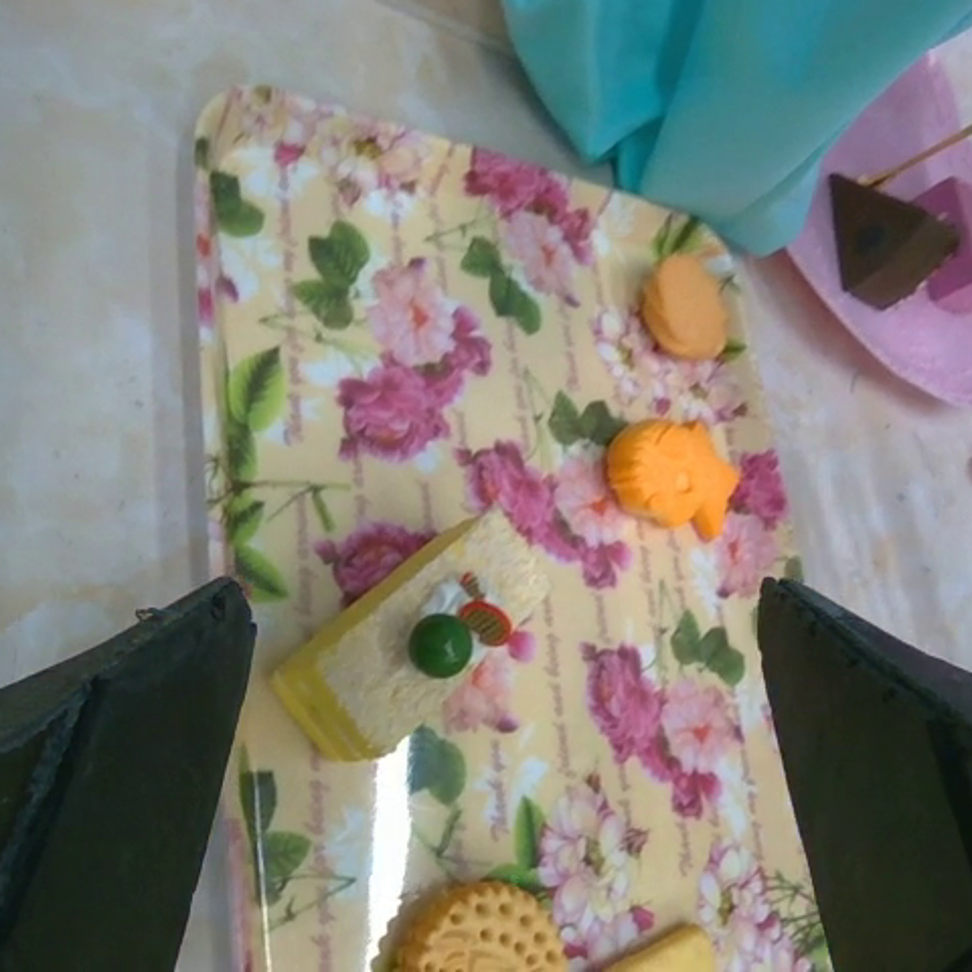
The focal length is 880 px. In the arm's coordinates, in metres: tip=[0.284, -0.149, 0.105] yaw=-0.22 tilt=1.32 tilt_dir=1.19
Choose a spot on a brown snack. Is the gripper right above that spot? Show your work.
Brown snack: pixel (484, 930)
Going straight down, the gripper lands at: (365, 657)
Offset right in the image ≈ 0.047 m
Offset up in the image ≈ -0.057 m
Image right, in the arm's axes = (cos(yaw), sin(yaw)) = (cos(-0.22), sin(-0.22)) = (0.976, -0.218)
Image up, in the arm's axes = (-sin(yaw), cos(yaw)) = (0.218, 0.976)
Move = offset right * image right + offset up * image up = 0.047 * (0.976, -0.218) + (-0.057) * (0.218, 0.976) = (0.033, -0.066) m
Goal = tip + move = (0.284, -0.149) + (0.033, -0.066) = (0.317, -0.215) m
Distance to move = sqrt(0.033^2 + (-0.066)^2) = 0.074 m
Lined up (within 0.02 m)? 0.074 >= 0.02, so no
